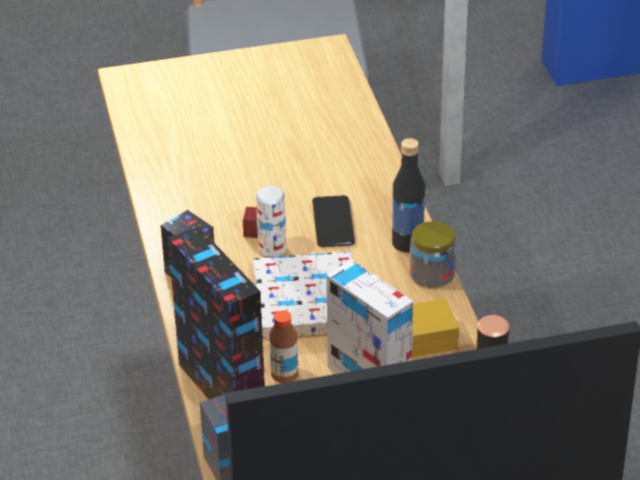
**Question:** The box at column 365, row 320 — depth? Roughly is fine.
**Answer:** about 10 feet

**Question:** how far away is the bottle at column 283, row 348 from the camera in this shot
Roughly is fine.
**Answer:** about 10 feet

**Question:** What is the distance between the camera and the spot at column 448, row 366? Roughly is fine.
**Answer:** about 8 feet

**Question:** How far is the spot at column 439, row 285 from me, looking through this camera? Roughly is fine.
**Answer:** about 11 feet

